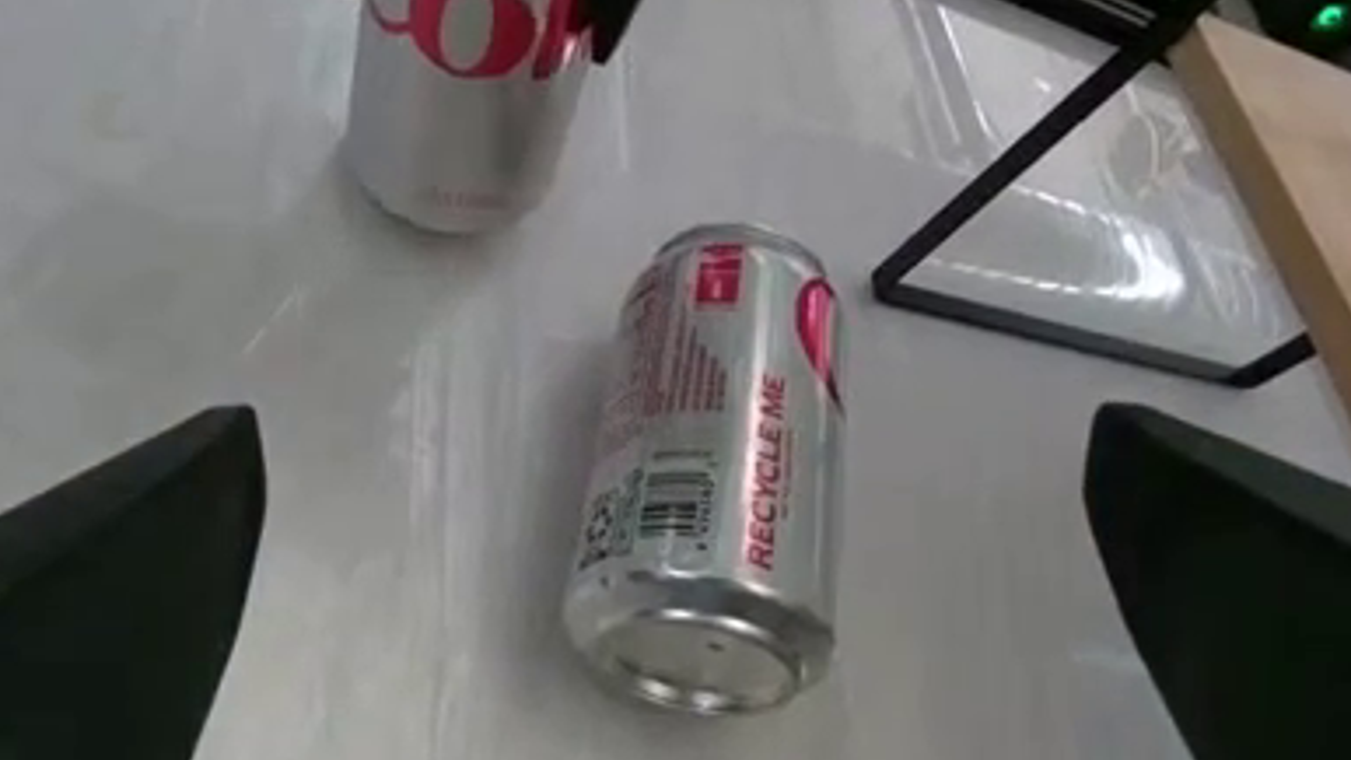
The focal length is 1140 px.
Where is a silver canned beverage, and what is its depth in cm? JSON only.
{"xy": [698, 600], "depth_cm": 24.9}
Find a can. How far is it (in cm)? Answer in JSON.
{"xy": [474, 57], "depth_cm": 28.3}
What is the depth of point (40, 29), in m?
0.34
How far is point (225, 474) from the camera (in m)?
0.10
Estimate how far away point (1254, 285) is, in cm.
54.9
